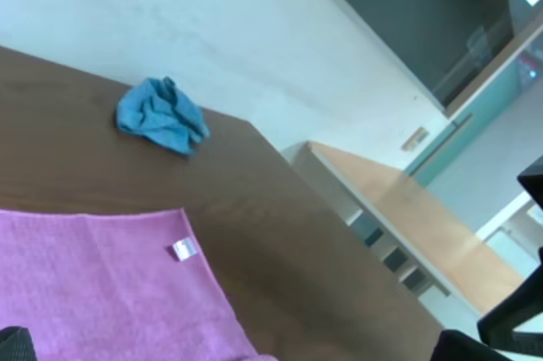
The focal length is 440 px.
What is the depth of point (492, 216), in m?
2.501
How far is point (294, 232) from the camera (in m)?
0.783
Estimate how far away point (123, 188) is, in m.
0.536
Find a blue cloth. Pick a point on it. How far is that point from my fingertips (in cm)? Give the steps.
Where the fingertips would meet: at (224, 351), depth ≈ 9.5 cm
Blue cloth: at (159, 115), depth ≈ 69.7 cm
Ahead = object depth − fingertip depth = 69.7 − 9.5 = 60.2 cm
Right of the fingertips ≈ -11.1 cm
Down from the fingertips ≈ -16.7 cm
Distance = √(ahead² + right² + down²) = √(60.2² + (-11.1)² + (-16.7)²) = 63.5 cm
